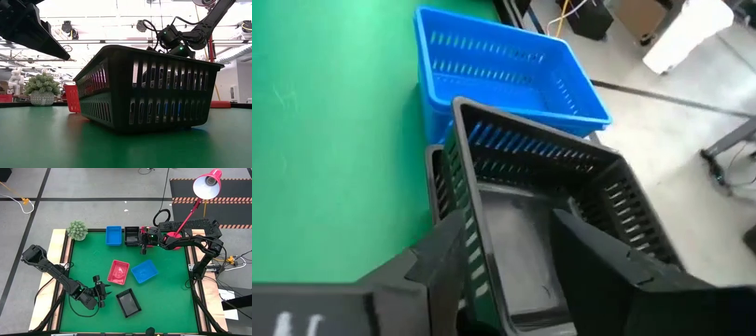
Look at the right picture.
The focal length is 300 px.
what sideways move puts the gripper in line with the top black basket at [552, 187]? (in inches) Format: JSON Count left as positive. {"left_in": -2}
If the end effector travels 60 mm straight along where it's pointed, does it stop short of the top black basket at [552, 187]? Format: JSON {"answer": true}
